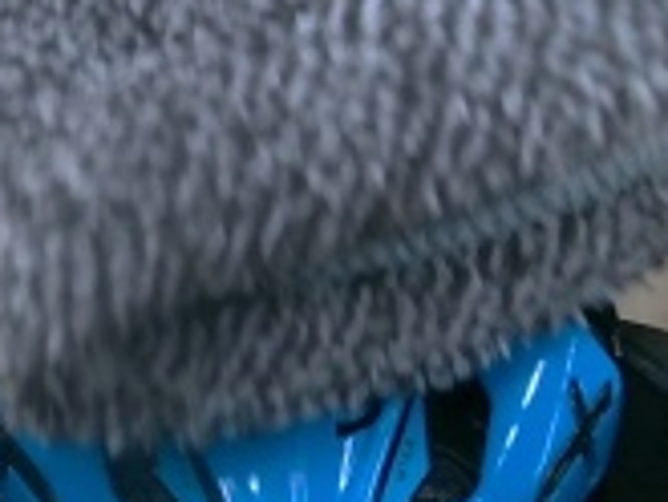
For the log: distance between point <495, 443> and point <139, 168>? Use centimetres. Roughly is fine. 4
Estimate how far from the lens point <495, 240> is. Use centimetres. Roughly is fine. 7
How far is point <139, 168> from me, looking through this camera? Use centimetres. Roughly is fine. 6
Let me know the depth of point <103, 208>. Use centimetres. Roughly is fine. 6
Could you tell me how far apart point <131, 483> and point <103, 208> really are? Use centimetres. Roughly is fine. 3
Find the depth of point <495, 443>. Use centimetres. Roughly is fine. 8
